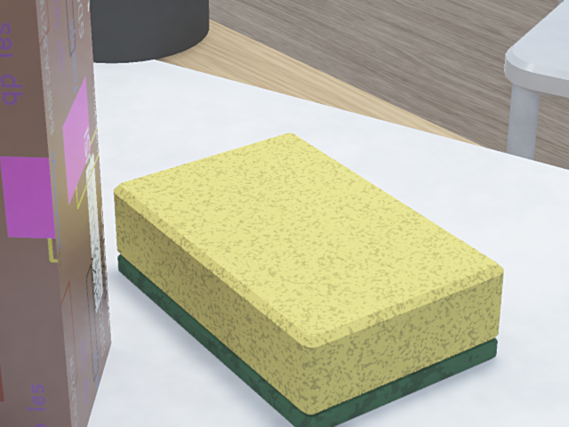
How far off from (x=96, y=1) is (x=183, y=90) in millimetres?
51

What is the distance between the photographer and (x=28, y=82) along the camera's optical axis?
0.315 metres

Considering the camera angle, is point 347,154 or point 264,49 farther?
point 264,49

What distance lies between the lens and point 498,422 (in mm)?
384

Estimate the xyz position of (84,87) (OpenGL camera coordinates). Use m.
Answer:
(-0.049, 0.031, -0.363)

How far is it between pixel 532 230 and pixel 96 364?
0.518 feet

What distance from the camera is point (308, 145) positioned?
459 millimetres

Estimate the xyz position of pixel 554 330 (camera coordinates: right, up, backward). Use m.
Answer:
(0.078, -0.034, -0.423)

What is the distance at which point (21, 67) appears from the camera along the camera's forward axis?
313 mm

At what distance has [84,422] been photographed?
0.378 m

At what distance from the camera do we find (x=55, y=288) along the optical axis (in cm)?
34.0

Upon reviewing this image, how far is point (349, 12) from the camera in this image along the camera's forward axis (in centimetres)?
278.3

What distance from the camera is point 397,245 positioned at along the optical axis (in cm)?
40.5

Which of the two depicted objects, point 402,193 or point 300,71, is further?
point 300,71

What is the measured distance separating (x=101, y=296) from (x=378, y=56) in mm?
2234

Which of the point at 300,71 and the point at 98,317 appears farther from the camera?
the point at 300,71

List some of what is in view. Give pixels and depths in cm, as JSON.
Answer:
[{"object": "sponge", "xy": [308, 278], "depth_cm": 38.9}]

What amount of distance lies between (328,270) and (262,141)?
80 millimetres
